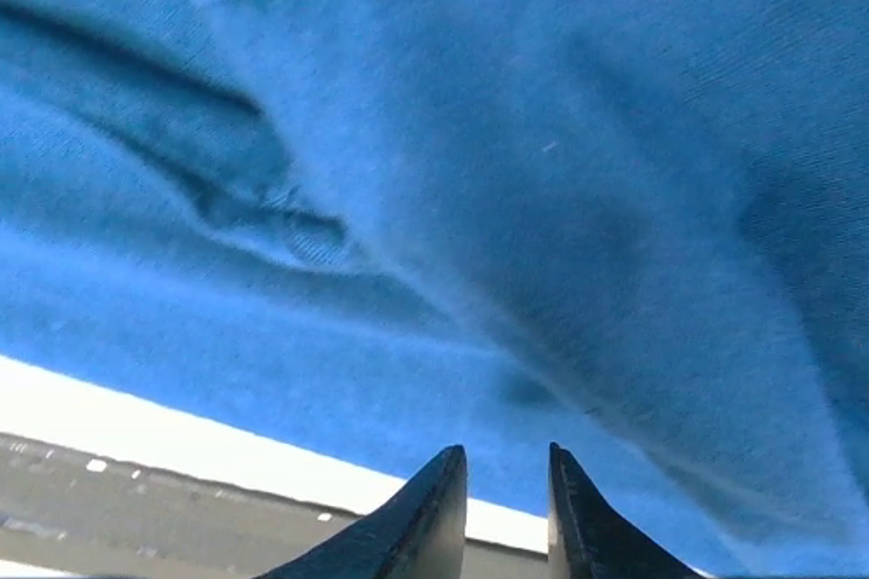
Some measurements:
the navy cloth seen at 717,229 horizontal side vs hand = right
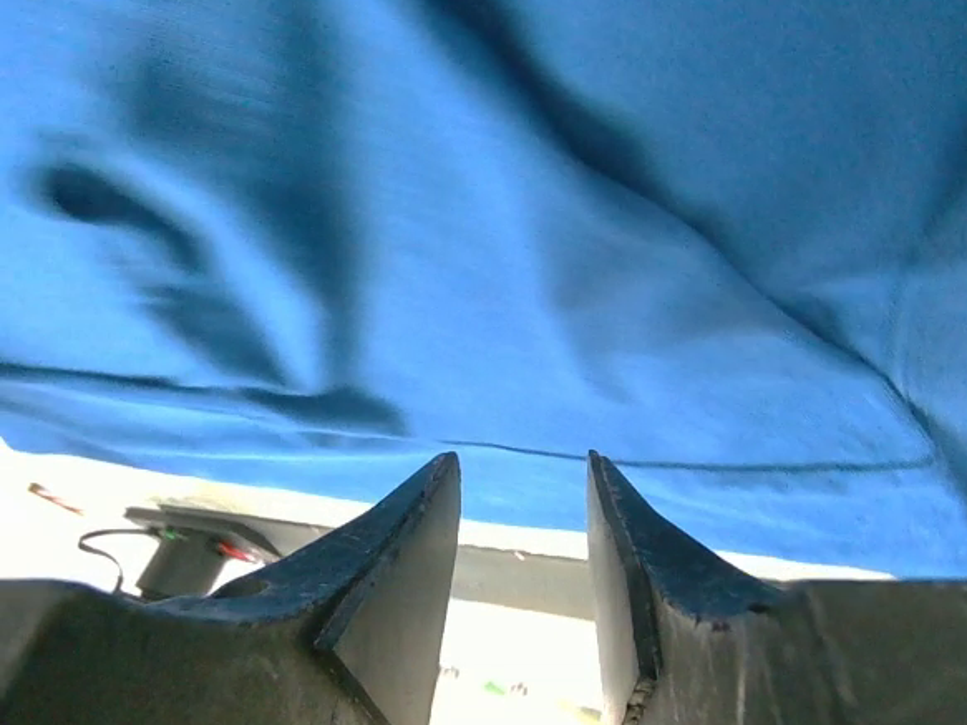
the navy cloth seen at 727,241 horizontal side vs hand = right
